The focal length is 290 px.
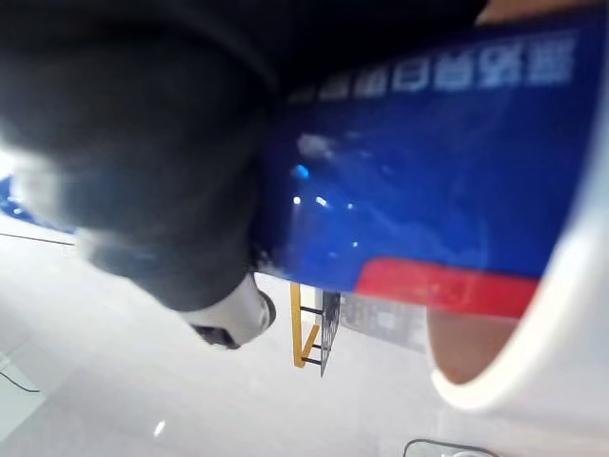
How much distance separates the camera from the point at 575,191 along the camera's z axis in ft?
0.159

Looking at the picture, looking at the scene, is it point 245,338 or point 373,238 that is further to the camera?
point 245,338

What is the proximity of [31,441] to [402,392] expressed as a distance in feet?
5.334

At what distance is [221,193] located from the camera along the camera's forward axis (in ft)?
0.199

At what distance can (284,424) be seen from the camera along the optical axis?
2.709 feet

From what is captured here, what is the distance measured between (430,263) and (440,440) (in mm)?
811

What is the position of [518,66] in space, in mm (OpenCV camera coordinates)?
(37, -29, 47)

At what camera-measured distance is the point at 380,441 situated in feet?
2.400

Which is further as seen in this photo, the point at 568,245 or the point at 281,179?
the point at 281,179

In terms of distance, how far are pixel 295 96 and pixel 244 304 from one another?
6.1 cm

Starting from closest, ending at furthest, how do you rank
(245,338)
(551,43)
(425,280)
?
(551,43) → (425,280) → (245,338)

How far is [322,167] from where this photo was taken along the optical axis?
66 millimetres

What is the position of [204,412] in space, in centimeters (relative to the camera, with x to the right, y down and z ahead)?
(-31.0, 56.5, 93.1)

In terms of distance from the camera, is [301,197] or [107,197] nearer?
[107,197]

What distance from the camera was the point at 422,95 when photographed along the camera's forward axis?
0.176 ft

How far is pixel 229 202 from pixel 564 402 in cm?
8.8

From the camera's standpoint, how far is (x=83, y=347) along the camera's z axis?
0.959 meters

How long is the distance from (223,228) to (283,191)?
1.8 cm

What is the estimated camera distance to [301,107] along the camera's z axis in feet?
0.206

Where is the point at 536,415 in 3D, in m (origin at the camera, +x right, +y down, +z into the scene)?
(0.060, 0.044, 0.071)

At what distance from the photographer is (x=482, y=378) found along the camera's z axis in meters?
0.078

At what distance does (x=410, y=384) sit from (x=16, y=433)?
174.1cm

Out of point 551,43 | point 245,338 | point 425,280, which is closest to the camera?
point 551,43
